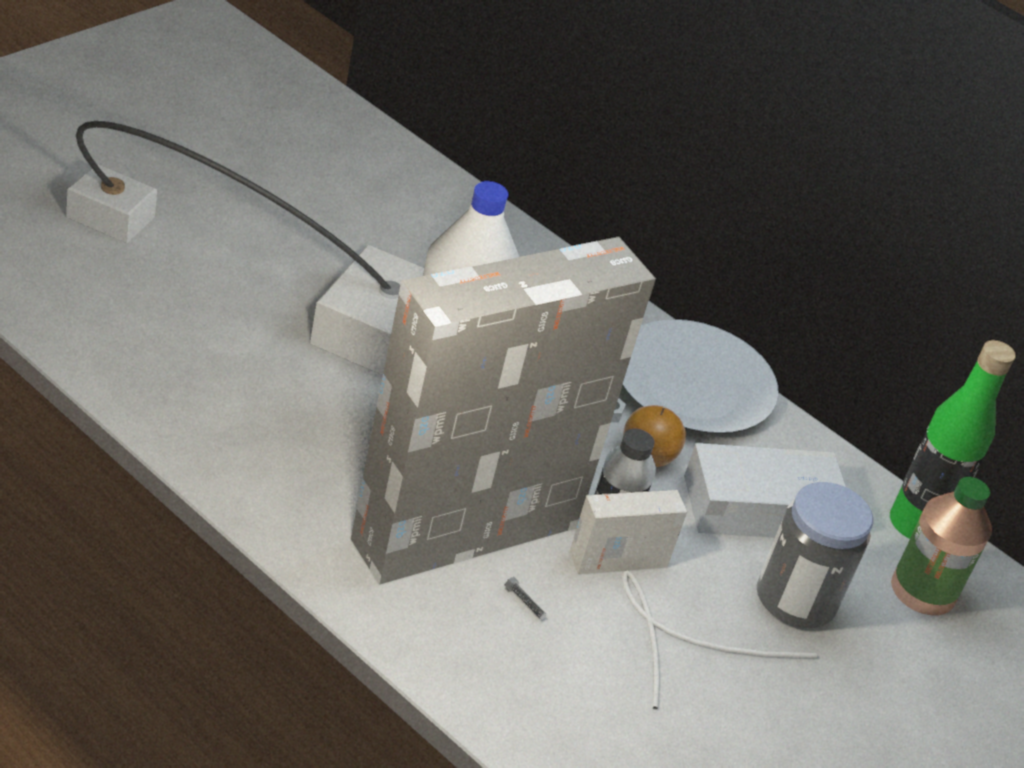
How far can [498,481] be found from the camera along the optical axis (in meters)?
1.684

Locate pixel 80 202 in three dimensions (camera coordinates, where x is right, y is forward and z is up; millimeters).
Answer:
(-456, 1982, 192)

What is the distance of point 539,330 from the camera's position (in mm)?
1569

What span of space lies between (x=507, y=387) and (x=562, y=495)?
0.190m

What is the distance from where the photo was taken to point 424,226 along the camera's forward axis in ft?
6.942

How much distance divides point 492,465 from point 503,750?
250 mm

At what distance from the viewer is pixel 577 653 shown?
1683mm

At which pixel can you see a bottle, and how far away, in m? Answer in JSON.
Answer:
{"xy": [954, 439], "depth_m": 1.793}

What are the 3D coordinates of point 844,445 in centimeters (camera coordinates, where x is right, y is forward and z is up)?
(35.0, 197.1, -6.5)

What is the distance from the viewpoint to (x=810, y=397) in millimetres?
2393

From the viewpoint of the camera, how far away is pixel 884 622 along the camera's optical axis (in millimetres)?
1787

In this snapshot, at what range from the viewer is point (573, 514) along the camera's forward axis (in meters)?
1.782

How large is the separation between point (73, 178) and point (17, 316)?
0.798 ft

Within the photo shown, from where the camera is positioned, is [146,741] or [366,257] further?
[146,741]

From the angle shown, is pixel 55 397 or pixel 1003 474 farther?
pixel 1003 474

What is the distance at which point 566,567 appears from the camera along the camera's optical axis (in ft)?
5.774

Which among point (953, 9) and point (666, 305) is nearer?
point (953, 9)

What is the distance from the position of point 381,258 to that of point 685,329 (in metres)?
0.342
